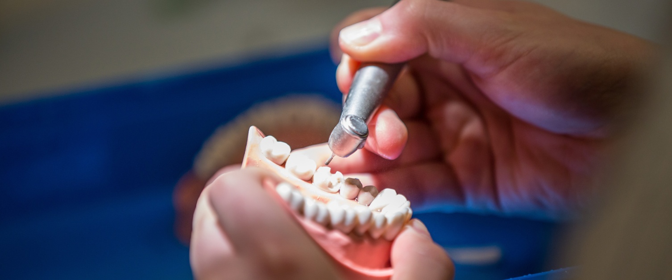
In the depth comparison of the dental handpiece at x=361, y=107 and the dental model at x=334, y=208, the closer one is the dental model.
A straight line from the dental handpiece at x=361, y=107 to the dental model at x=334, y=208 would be 4.8 cm long.
